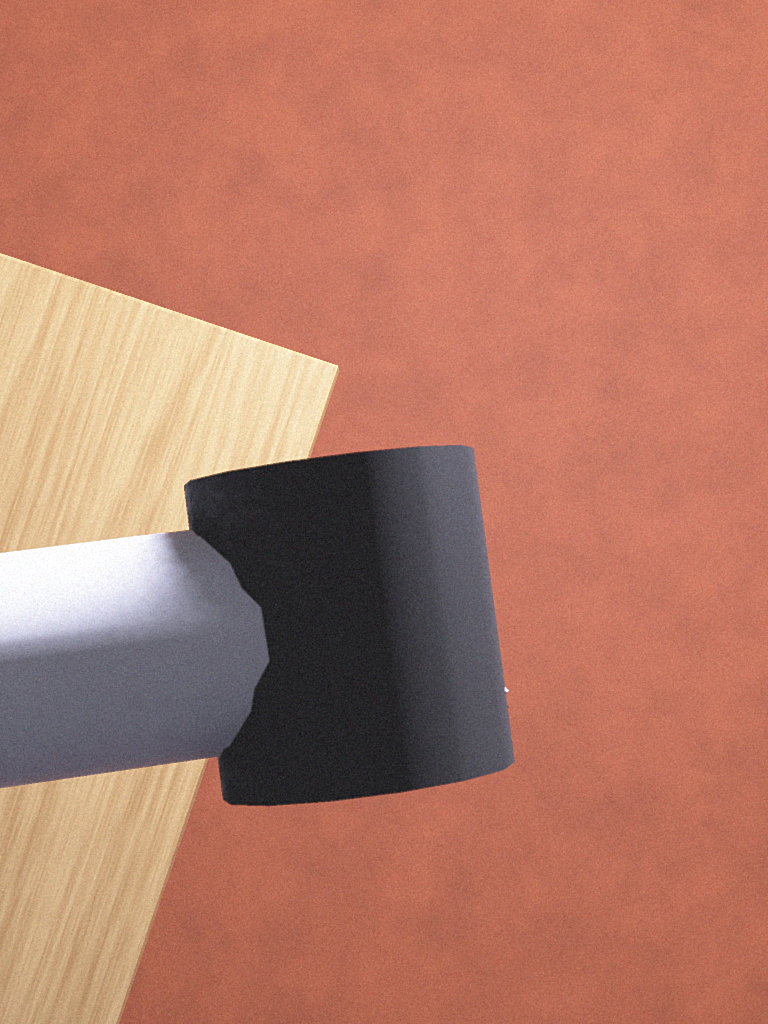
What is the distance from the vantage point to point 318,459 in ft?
1.360

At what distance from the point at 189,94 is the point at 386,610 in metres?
1.638

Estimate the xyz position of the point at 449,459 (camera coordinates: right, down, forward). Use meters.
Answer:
(0.015, -0.012, 0.430)

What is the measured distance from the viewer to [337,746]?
412 millimetres

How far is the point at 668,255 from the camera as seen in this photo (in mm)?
1958

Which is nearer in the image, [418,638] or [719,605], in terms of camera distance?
[418,638]

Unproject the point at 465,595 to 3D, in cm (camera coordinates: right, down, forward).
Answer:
(1.9, 2.0, 42.8)

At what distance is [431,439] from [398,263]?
19.3 centimetres

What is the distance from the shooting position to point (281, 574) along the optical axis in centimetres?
41.6

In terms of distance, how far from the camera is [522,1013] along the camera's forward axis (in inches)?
75.77

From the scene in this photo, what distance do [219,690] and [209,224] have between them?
1.590m

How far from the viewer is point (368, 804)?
1.935 m

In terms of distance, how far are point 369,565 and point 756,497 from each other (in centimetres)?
158.5

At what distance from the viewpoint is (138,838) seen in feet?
3.351

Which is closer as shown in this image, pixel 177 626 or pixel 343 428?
pixel 177 626

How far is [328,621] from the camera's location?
0.413 meters

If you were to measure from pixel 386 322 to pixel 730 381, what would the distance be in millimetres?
374

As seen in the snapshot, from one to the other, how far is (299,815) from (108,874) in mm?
924

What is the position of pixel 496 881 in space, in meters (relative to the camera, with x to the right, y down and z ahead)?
(0.119, 0.391, 1.931)

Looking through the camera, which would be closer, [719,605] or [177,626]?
[177,626]

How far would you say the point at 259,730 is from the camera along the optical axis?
1.375ft
